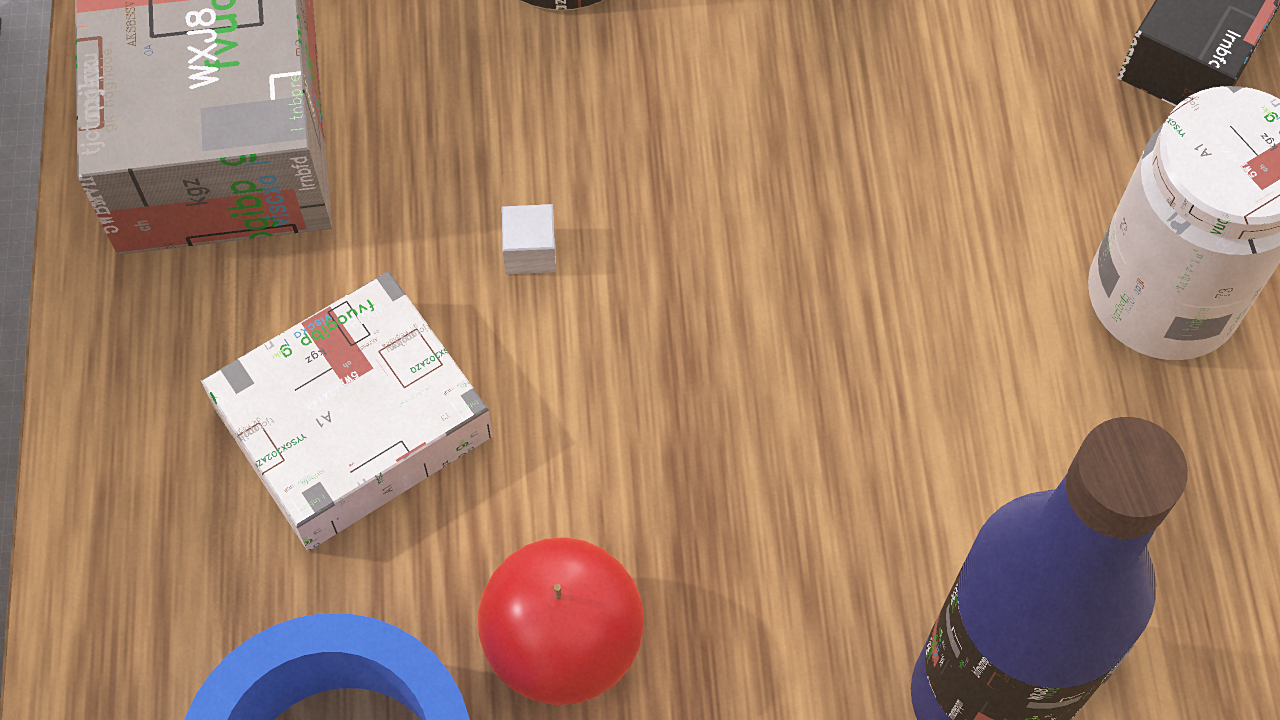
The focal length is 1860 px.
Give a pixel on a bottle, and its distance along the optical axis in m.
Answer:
(1054,585), 0.560 m

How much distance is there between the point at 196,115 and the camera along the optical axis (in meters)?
0.757

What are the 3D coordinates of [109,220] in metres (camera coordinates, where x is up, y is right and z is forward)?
(0.058, -0.222, 0.777)

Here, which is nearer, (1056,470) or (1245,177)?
(1245,177)

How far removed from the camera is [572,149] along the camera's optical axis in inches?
32.60

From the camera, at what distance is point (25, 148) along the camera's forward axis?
1542mm

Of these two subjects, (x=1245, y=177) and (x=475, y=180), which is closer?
(x=1245, y=177)

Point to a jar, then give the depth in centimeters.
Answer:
(1194, 227), 69.6 centimeters

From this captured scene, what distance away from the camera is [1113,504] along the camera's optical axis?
0.508 metres

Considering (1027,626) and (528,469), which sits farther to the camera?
(528,469)

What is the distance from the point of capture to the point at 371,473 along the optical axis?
2.389ft

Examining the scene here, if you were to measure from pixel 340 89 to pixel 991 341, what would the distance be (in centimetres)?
31.2

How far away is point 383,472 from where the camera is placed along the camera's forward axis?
0.729m

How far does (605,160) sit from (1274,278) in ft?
0.968

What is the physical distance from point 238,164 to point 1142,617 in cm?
39.7

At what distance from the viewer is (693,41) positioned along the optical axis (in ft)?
2.801

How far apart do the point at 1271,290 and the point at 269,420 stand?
16.80 inches

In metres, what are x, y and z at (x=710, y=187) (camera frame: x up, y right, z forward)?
(0.076, 0.031, 0.820)

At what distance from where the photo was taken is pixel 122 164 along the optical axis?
0.747 metres
